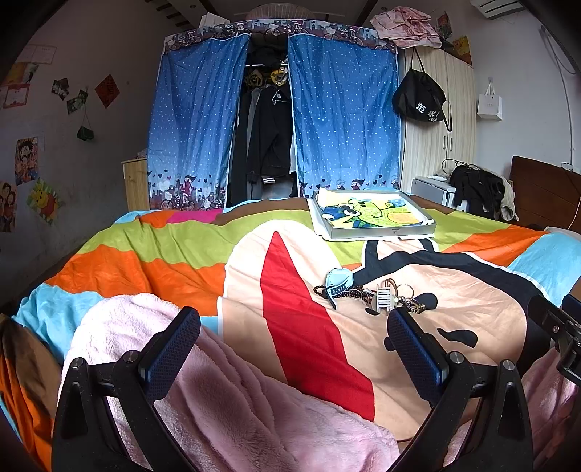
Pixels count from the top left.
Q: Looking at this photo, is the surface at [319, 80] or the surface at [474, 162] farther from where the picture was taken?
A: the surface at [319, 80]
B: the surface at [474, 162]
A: B
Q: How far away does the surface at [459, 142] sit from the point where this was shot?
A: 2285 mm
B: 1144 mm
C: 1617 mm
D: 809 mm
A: B
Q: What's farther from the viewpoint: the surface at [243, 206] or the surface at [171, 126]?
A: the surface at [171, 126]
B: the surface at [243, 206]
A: A
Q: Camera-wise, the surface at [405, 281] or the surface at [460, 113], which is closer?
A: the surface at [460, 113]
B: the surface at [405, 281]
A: B
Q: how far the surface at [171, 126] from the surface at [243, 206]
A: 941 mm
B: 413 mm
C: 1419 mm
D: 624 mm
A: A
